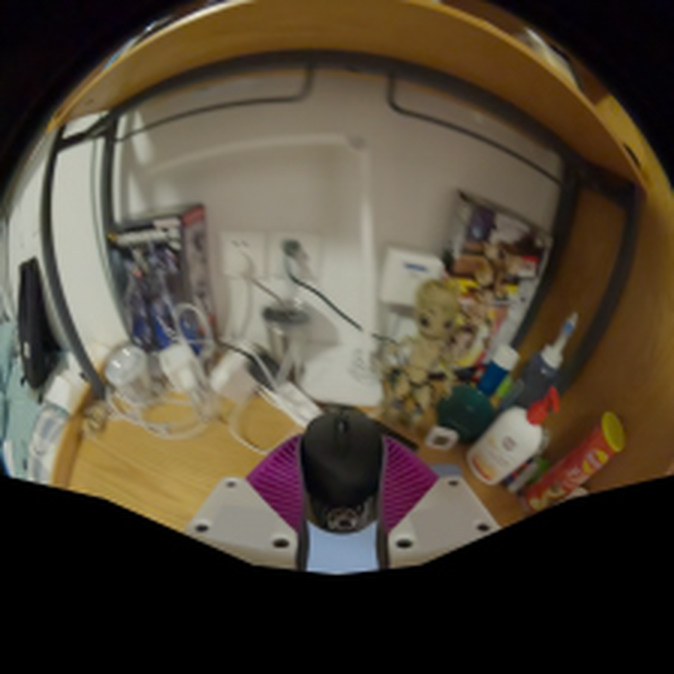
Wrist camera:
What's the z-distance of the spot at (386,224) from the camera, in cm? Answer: 39.6 centimeters
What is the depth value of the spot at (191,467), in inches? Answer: 12.6 inches
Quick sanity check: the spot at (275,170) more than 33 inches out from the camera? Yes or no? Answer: No
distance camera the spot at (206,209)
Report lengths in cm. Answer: 37.4 centimeters
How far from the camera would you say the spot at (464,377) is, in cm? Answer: 51.5 centimeters
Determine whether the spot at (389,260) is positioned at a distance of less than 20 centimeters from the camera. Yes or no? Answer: No
